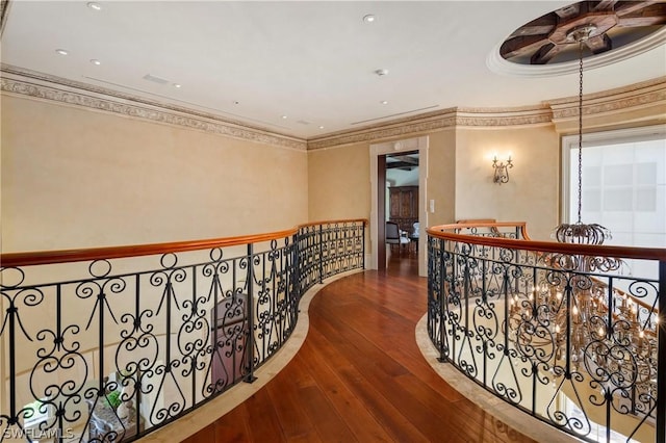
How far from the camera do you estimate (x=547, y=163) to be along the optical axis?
17.4 ft

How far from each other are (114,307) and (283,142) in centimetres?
444

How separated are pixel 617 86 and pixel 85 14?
639 centimetres

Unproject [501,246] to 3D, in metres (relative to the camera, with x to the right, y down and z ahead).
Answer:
(1.15, 0.17, 2.21)

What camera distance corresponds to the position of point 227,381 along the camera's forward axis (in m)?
2.35

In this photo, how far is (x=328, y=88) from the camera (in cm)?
450

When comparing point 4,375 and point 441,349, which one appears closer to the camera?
point 441,349

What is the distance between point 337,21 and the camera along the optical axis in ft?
9.41

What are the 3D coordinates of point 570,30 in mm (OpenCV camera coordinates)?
(2452, -1969, 3330)

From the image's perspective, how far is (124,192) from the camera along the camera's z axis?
4840 mm

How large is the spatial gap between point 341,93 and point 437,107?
5.89ft

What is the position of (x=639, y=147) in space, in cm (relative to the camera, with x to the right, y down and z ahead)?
(441, -107, 465)

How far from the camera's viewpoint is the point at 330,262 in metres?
6.18

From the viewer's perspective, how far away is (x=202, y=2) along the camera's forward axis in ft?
8.70

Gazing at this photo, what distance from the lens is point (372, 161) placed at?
662 centimetres

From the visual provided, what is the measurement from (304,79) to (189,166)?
8.85 feet

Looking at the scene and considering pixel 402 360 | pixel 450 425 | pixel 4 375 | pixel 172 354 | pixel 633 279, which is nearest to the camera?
pixel 633 279

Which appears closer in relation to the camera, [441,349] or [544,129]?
[441,349]

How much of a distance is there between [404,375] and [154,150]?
16.1 ft

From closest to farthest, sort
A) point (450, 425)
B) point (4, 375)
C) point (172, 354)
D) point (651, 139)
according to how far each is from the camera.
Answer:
point (450, 425) → point (4, 375) → point (651, 139) → point (172, 354)

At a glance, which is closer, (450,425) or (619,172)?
(450,425)

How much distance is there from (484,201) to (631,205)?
1.96 m

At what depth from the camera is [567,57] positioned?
165 inches
